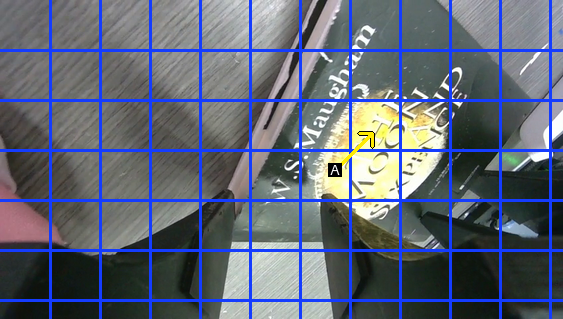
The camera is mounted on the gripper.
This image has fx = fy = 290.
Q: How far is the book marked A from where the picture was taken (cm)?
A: The depth of the book marked A is 15.6cm.
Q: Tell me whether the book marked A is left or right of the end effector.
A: Horizontally, the book marked A is offset from the gripper to the right.
